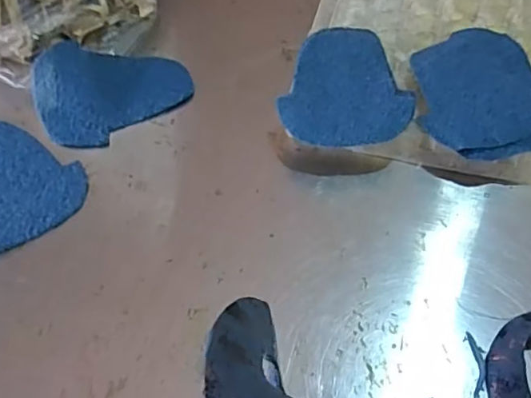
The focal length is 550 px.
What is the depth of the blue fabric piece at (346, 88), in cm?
54.9
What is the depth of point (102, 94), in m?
0.552
